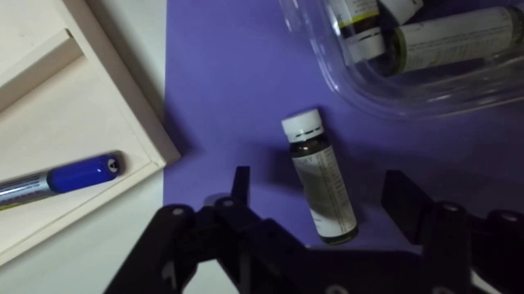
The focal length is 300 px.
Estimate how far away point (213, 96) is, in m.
0.187
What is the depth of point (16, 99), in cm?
19.3
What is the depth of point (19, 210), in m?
0.209
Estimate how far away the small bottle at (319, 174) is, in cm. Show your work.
Actual size ~ 7.9 cm
Opposite edges: (298, 114), (343, 242)
Size in the image = sqrt((343 - 298)**2 + (242 - 114)**2) = 136 px
Distance from the camera = focal length * actual size / size in the image = 300 * 7.9 / 136 = 17.4 cm
